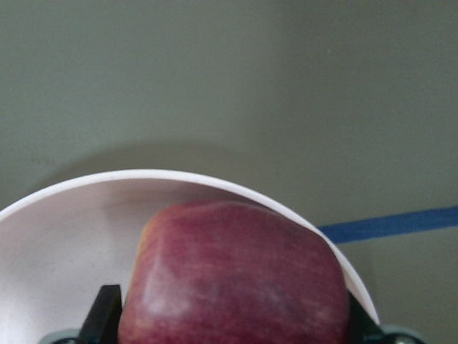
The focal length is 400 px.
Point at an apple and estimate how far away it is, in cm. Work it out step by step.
Pixel: (233, 323)
Edge pixels: (124, 304), (348, 304)
Size in the image = 348 - 124 = 224 px
True size ≈ 6.7 cm
Distance from the camera = focal length · true size / size in the image = 400 · 6.7 / 224 = 12.0 cm
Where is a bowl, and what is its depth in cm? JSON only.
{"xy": [23, 281], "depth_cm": 17.4}
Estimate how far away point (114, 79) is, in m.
0.157
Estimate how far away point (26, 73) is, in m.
0.156
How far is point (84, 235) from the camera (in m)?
0.168
